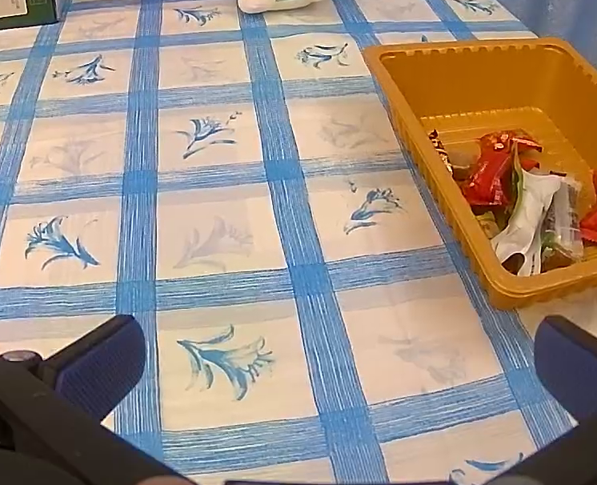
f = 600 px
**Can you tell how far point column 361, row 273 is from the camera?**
about 404mm

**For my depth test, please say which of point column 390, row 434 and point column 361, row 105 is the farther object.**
point column 361, row 105

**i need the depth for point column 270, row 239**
about 422mm

